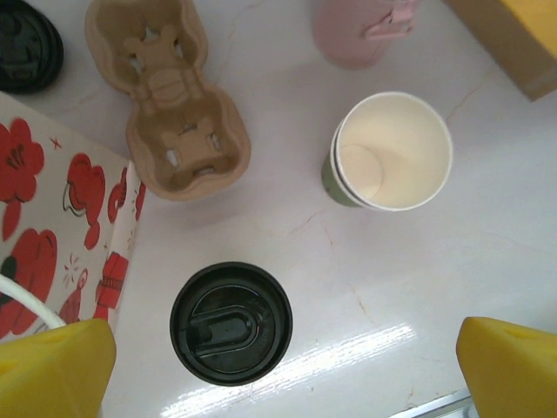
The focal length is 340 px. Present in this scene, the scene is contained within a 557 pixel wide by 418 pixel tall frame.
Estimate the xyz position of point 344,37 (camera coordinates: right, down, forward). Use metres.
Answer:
(0.064, -0.168, 0.334)

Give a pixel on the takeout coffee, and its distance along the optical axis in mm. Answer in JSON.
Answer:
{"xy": [231, 323], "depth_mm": 236}

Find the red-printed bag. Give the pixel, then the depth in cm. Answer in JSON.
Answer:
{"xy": [52, 226], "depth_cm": 18.9}

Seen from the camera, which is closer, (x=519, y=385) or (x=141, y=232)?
(x=519, y=385)

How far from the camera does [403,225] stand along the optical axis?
375 mm

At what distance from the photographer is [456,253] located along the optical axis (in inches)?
14.85

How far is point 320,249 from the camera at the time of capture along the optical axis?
36.7 centimetres

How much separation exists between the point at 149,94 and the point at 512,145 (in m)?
0.399

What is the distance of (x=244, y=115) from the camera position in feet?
1.224

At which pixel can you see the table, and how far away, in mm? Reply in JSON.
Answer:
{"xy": [452, 288], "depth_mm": 374}

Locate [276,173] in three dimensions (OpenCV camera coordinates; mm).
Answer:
(-3, -37, 370)

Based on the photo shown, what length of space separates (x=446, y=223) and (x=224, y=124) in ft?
0.863

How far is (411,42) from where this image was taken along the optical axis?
392mm

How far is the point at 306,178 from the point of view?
0.372 meters

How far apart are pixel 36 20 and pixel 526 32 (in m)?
0.491

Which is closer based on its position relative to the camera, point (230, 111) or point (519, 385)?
point (519, 385)

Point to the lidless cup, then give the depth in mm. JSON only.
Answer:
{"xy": [392, 152], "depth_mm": 328}

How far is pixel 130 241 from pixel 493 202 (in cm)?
39.4

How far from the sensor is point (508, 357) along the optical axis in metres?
0.074

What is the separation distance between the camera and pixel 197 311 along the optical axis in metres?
0.236
